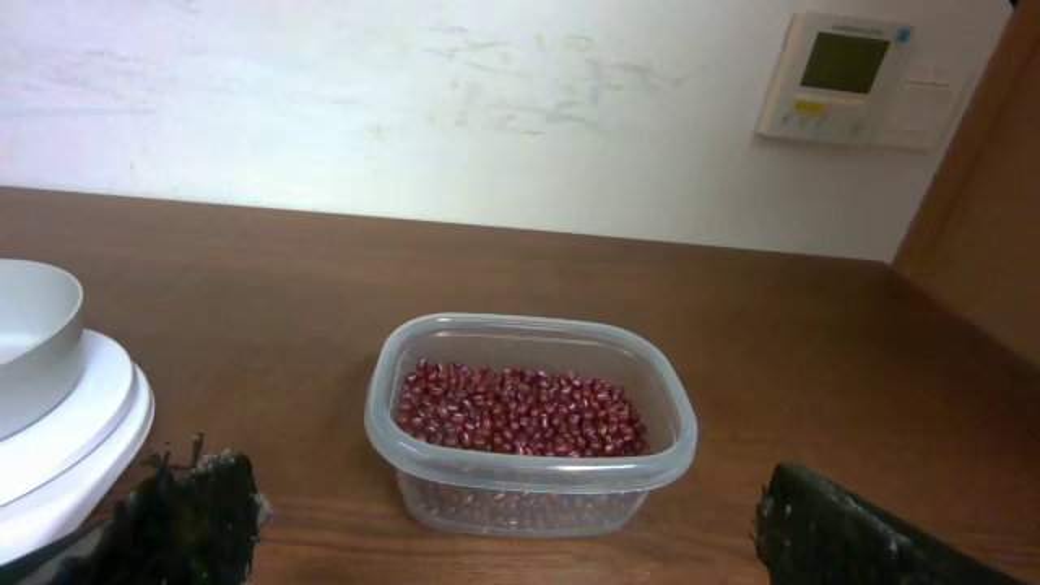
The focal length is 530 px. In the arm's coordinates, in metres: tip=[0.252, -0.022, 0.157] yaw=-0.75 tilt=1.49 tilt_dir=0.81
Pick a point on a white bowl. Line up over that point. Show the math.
White bowl: at (41, 291)
Spot straight below the gripper: below the image
Error right in the image ~ -0.255 m
Error up in the image ~ 0.184 m
Image right, in the arm's axes = (cos(yaw), sin(yaw)) = (cos(-0.75), sin(-0.75)) = (0.732, -0.682)
Image up, in the arm's axes = (-sin(yaw), cos(yaw)) = (0.682, 0.732)
Move = error right * image right + error up * image up = -0.255 * (0.732, -0.682) + 0.184 * (0.682, 0.732) = (-0.061, 0.309) m
New position = tip + move = (0.252, -0.022) + (-0.061, 0.309) = (0.191, 0.287) m
Distance to move = sqrt((-0.061)**2 + 0.309**2) = 0.315 m
Lined up already (within 0.02 m)? 0.315 >= 0.02, so no
